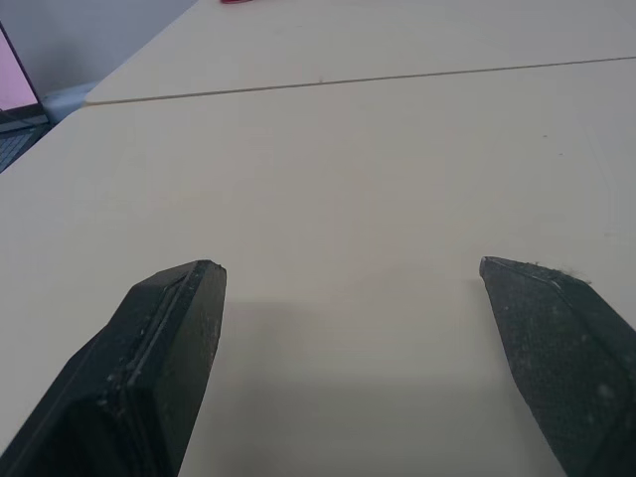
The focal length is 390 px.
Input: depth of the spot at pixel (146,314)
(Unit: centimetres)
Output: 6.6 cm
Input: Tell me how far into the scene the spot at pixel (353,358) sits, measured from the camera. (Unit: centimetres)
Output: 9.8 cm
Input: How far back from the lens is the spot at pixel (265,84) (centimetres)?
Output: 23.7 cm
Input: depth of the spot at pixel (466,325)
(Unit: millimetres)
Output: 101 mm
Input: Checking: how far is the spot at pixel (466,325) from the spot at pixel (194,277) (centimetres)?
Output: 6.8 cm
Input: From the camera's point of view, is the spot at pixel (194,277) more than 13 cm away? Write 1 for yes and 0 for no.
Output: 0
